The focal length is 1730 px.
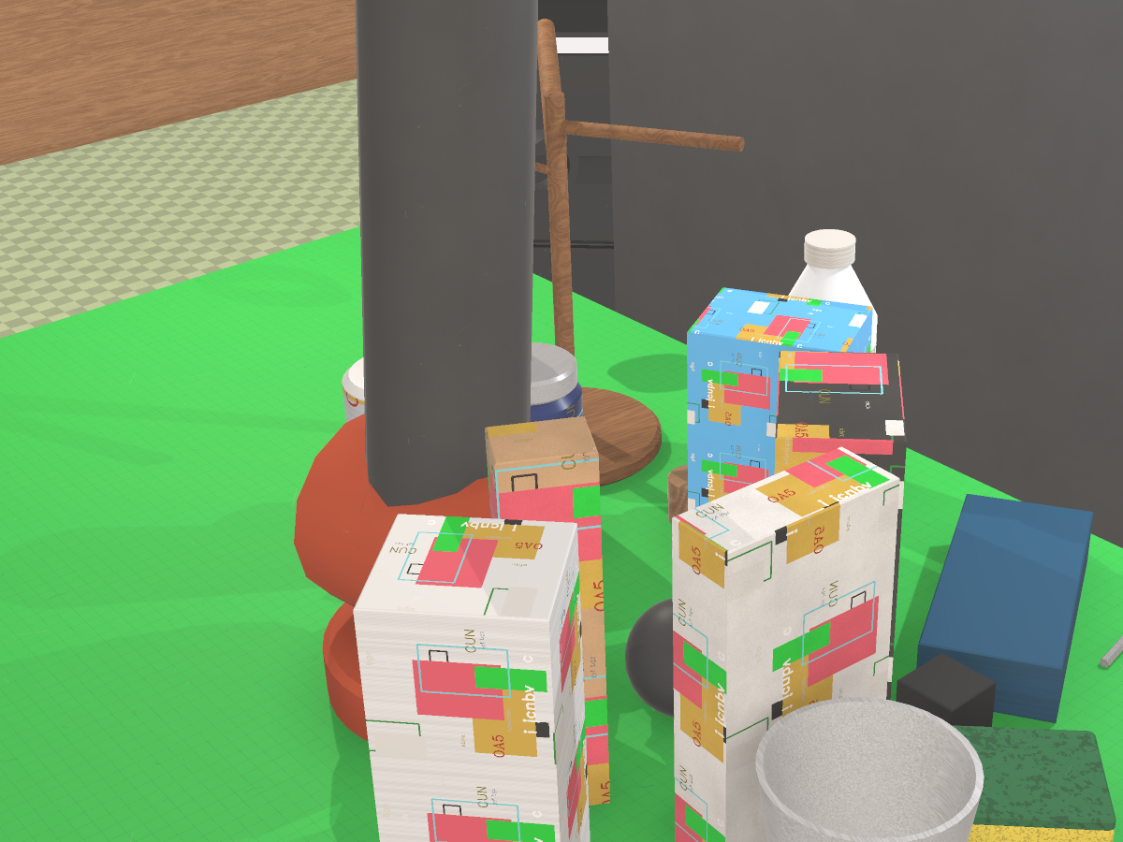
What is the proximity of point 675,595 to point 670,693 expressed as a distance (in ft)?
0.498

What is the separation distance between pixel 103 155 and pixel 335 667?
336.4 cm

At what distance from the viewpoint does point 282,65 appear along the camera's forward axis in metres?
4.344

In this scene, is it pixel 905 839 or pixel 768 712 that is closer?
pixel 905 839

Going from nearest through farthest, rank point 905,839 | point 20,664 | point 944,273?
point 905,839, point 20,664, point 944,273

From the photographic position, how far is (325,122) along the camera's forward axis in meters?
4.185

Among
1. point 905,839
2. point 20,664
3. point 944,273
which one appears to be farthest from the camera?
point 944,273

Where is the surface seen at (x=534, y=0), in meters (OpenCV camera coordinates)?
(-0.012, -0.187, 0.771)

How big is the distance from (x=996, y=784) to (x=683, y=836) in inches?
5.66

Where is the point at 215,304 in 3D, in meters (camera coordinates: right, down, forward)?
(-0.277, -0.093, 1.385)

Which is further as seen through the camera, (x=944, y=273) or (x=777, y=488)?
(x=944, y=273)

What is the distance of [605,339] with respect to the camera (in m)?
1.300

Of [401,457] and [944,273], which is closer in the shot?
[401,457]

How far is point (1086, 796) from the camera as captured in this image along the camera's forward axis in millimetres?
775

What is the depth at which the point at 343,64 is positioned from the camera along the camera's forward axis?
445.1 cm

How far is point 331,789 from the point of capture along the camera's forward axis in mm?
857

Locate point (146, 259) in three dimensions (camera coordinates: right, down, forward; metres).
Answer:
(-0.830, -0.323, 3.458)

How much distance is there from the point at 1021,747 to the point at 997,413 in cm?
63.8

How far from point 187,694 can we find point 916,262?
751 mm

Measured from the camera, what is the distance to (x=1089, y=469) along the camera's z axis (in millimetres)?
1351

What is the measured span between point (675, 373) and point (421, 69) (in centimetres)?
52.8

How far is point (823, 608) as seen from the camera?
2.406 ft

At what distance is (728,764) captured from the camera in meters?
0.735
